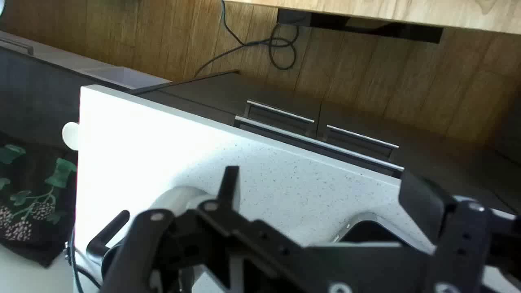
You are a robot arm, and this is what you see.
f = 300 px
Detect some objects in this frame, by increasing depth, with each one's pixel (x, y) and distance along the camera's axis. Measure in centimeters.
white round knob: [70, 130]; 91.6 cm
black floral cloth: [38, 182]; 98.3 cm
dark kitchen cabinet: [38, 97]; 104.8 cm
black cable: [268, 42]; 134.2 cm

